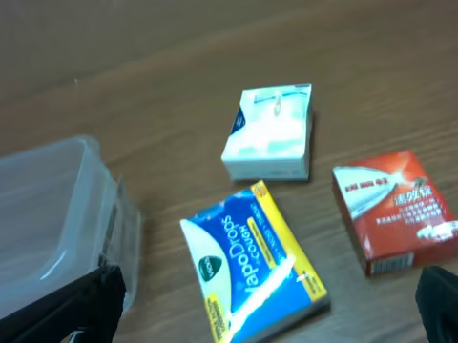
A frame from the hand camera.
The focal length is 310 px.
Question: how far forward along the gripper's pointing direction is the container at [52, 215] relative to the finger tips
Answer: about 19.0 cm

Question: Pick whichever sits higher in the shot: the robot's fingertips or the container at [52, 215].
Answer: the container at [52, 215]

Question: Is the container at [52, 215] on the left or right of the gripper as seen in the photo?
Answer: left

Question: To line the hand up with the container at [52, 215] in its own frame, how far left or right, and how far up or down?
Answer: 21.8 cm to the left, 10.0 cm down

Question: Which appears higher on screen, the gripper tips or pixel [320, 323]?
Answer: the gripper tips

